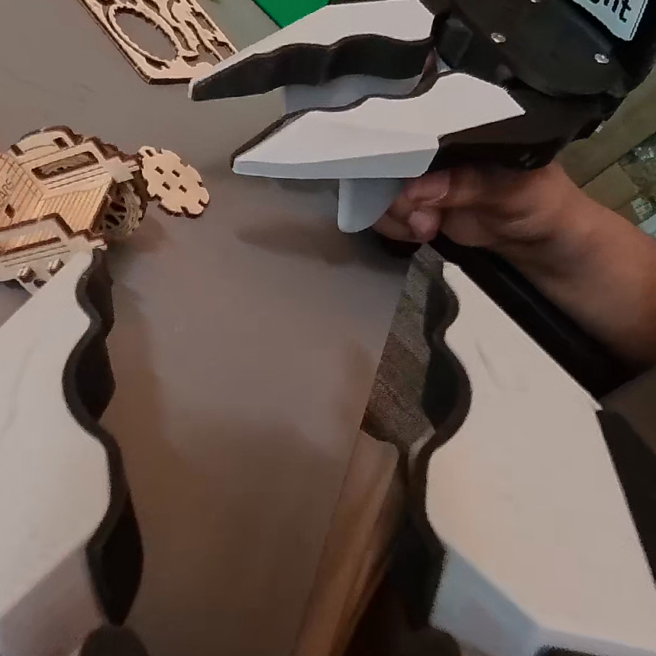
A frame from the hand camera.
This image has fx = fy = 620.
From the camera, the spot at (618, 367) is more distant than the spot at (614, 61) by 132 mm.
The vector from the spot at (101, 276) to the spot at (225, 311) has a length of 95 mm.
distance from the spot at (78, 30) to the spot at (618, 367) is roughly 335 mm
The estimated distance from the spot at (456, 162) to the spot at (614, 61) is 87 mm.
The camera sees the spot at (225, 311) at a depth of 218 mm.
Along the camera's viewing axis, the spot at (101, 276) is 123 mm out.
